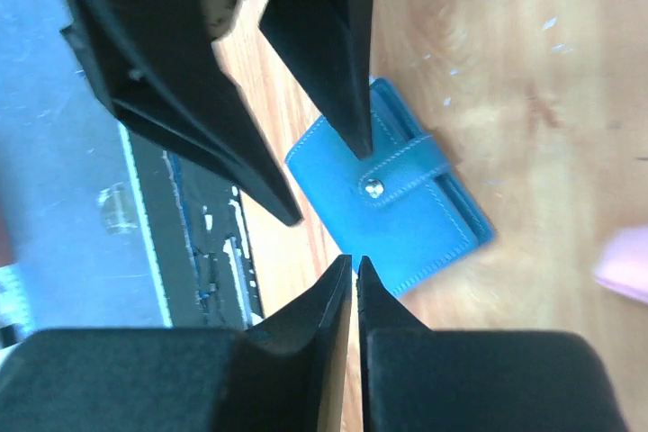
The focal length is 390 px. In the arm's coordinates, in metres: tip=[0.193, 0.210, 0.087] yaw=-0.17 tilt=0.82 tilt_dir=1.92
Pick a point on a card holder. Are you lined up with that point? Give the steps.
Card holder: pixel (401, 216)
Spot straight below the gripper: (408, 235)
Error right in the picture ≈ -0.004 m
Error up in the picture ≈ 0.010 m
Picture right, in the arm's axes = (cos(yaw), sin(yaw)) = (cos(-0.17), sin(-0.17)) = (0.986, -0.169)
Picture up, in the arm's axes = (-sin(yaw), cos(yaw)) = (0.169, 0.986)
Move = error right * picture right + error up * picture up = -0.004 * (0.986, -0.169) + 0.010 * (0.169, 0.986) = (-0.002, 0.011) m
New position = tip + move = (0.193, 0.210) + (-0.002, 0.011) = (0.191, 0.221) m
Length of the move = sqrt((-0.002)^2 + 0.011^2) = 0.011 m
Lined up (within 0.02 m)? 0.011 < 0.02, so yes
